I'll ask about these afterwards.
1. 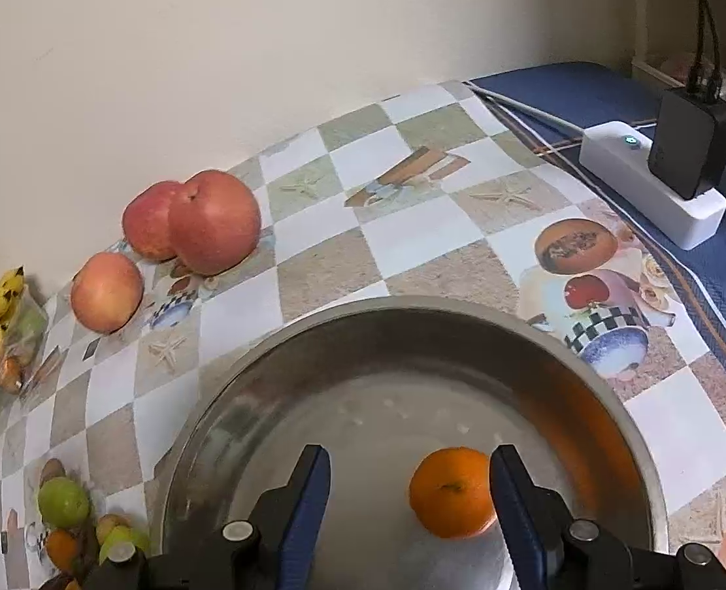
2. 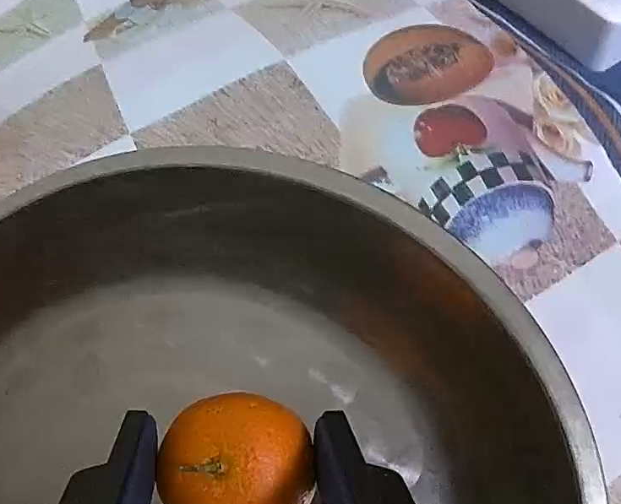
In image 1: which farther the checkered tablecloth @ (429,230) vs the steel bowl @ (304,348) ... the checkered tablecloth
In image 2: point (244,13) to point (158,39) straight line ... 1.6 inches
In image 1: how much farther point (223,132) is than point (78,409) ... 4.3 inches
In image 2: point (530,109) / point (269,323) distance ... 4.7 inches
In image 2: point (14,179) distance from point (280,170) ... 4.6 inches
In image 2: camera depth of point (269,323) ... 5.8 inches
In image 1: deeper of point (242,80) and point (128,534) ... point (242,80)
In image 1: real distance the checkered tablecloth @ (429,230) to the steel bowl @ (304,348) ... 4.2 inches
